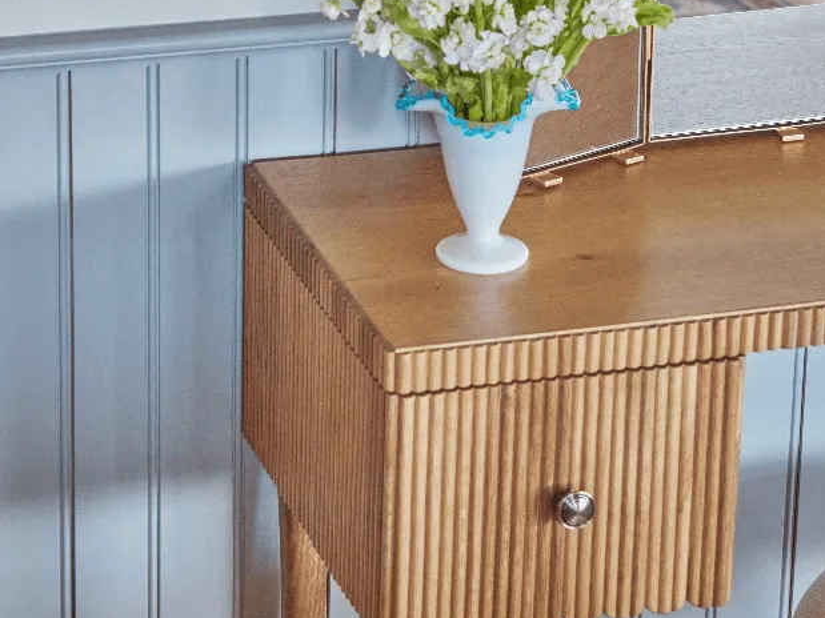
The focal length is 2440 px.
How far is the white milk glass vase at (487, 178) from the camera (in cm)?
193.8
